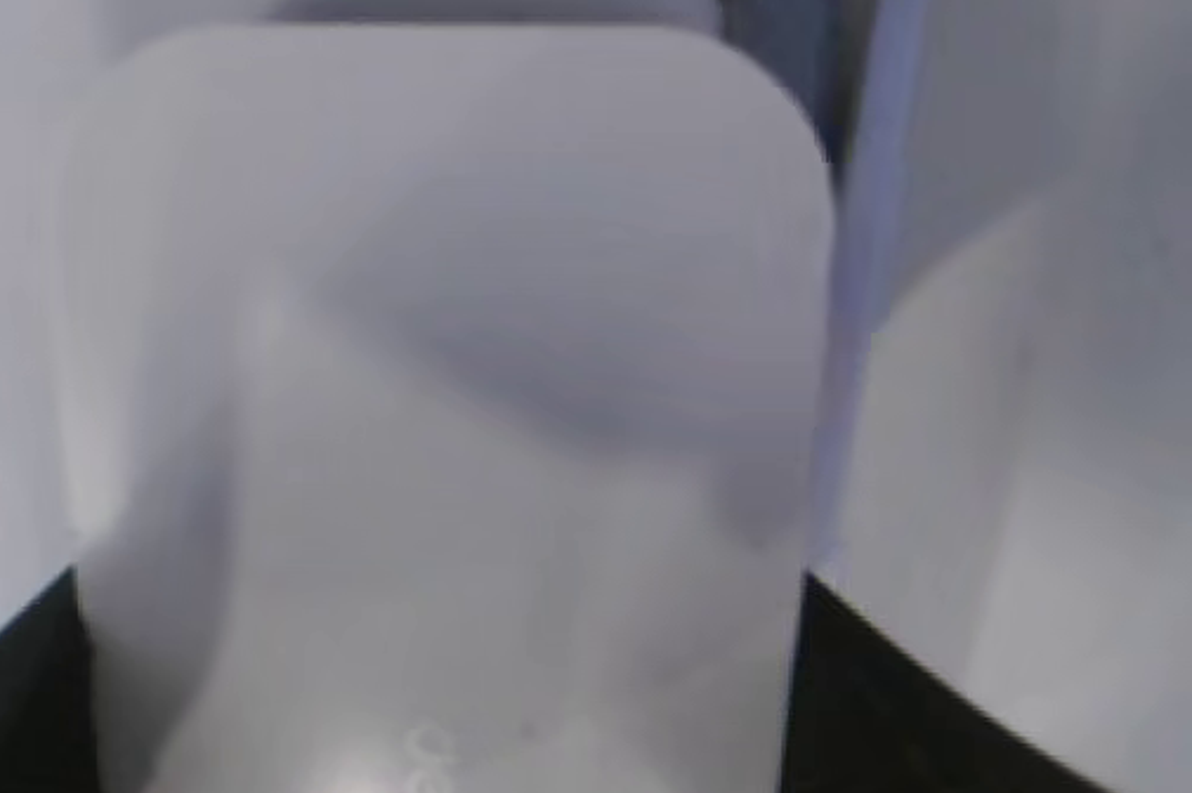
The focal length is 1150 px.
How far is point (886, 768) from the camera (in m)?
0.084
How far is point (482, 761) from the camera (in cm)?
10.1
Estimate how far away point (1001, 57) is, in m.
0.119
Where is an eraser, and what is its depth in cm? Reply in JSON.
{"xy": [437, 404], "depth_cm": 9.3}
